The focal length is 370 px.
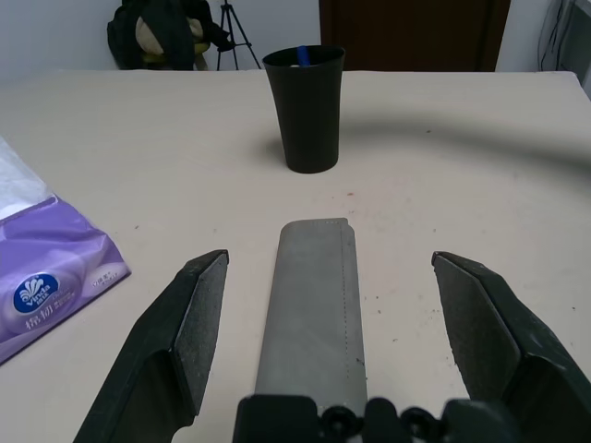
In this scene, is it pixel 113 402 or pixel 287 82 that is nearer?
pixel 113 402

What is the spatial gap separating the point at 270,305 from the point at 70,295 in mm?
150

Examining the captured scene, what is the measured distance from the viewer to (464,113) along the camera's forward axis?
0.48m

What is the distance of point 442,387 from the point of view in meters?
0.20

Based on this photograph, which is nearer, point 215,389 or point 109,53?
point 215,389

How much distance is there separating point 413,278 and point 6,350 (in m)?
0.28

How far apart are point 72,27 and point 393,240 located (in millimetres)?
1754

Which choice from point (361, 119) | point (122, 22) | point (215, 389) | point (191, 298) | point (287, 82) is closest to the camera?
point (191, 298)

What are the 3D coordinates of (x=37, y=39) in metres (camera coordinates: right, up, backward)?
(-0.979, 0.700, -1.355)

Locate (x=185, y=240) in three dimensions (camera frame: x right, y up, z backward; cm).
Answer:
(-10.0, -1.5, -32.7)

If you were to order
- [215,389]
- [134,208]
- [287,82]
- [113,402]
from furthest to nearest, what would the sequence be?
[134,208]
[287,82]
[215,389]
[113,402]

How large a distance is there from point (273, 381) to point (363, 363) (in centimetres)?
5.0

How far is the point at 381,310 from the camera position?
0.794 ft

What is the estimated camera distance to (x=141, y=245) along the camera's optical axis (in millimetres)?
327

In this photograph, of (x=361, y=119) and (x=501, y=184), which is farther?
(x=361, y=119)

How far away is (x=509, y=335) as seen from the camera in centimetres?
7.7

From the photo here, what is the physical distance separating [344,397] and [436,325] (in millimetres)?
87

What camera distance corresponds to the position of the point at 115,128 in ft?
1.88

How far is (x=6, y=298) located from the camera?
0.740 feet

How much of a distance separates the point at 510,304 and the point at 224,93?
653 mm

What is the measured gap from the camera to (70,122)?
620 mm

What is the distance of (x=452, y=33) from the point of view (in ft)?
6.57

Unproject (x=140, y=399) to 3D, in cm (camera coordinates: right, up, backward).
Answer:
(-3.0, -3.4, -6.9)
